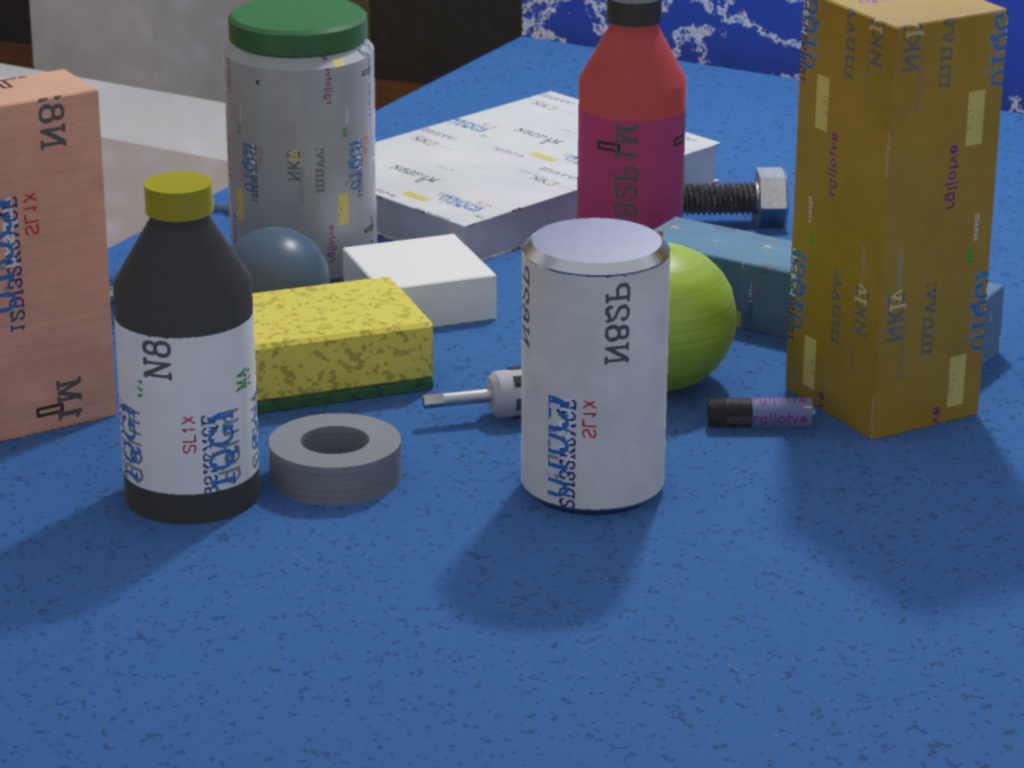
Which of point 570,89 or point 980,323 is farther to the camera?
point 570,89

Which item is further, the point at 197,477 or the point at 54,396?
the point at 54,396

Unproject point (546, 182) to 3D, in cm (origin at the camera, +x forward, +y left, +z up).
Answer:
(161.3, -2.0, 11.6)

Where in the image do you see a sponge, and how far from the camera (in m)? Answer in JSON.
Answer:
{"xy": [339, 344], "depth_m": 1.368}

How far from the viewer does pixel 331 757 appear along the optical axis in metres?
1.069

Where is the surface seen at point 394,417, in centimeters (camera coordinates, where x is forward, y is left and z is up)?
(136.5, 5.7, -1.6)

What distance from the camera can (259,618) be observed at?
1.173 m

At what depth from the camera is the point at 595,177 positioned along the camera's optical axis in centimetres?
152.8

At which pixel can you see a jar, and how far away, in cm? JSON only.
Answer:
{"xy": [302, 123], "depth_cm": 148.3}

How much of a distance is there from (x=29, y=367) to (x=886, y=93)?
16.67 inches

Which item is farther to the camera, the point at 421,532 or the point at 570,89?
the point at 570,89

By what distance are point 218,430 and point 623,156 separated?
14.31 inches

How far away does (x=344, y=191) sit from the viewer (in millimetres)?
1507

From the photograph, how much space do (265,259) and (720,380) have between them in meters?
0.240

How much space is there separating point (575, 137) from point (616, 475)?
47.6 cm

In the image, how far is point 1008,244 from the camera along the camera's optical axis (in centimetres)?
159.2

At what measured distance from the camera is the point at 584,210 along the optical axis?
1543mm

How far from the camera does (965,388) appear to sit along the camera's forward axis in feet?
4.461

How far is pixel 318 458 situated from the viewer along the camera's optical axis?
50.20 inches
